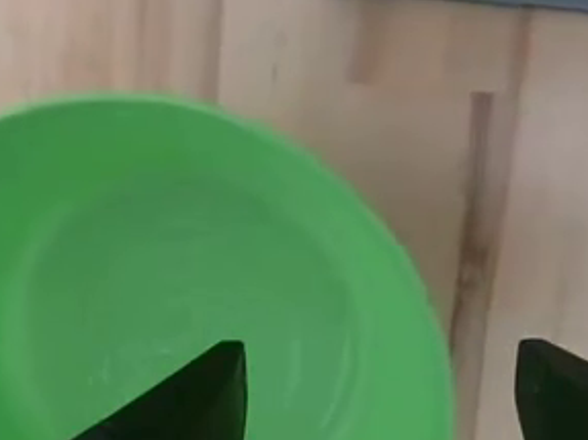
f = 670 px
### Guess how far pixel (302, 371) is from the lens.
The camera is 0.163 metres from pixel (302, 371).

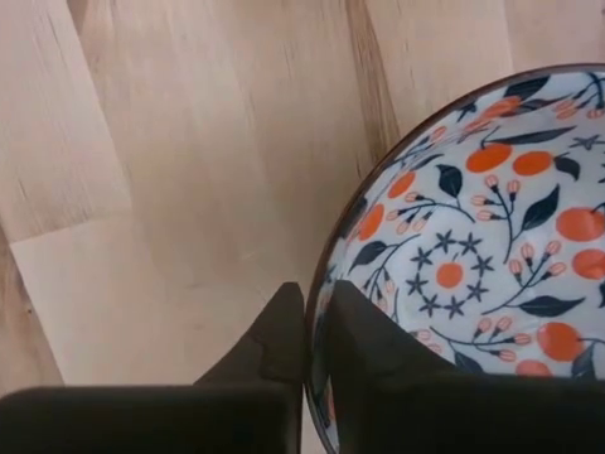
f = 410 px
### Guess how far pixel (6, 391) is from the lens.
The camera is 0.136 metres from pixel (6, 391).

